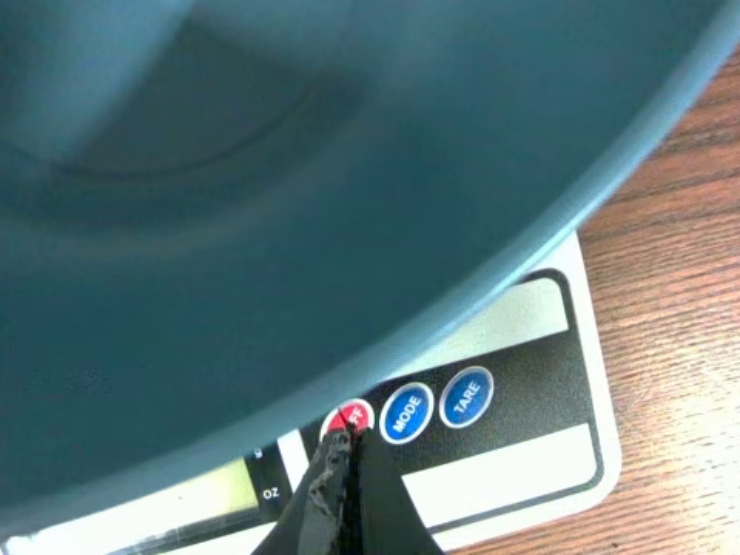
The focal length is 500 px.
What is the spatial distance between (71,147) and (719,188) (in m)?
0.161

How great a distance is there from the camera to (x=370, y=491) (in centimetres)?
6.9

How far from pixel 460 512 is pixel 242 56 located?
0.376 feet

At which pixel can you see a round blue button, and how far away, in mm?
[406,415], 117 mm

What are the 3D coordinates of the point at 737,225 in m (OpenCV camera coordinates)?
(0.102, -0.014, 0.139)

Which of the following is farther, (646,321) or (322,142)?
(646,321)

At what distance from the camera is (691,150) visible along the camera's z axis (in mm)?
139

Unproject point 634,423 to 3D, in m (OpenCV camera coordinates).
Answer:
(0.073, 0.040, 0.139)

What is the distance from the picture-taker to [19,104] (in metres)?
0.097

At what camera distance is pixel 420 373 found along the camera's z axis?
0.116 metres

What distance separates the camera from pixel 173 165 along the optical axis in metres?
0.097

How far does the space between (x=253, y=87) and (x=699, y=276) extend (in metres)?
0.127

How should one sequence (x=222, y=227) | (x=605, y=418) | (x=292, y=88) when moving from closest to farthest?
1. (x=222, y=227)
2. (x=292, y=88)
3. (x=605, y=418)

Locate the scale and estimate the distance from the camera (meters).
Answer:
(501, 466), 0.120 meters

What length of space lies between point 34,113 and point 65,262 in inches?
1.72

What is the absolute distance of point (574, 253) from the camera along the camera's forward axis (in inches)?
4.59

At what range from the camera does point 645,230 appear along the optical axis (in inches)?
5.44

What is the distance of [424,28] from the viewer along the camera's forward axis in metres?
0.088

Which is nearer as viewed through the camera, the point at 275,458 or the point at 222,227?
the point at 222,227

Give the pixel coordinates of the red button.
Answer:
(353,415)
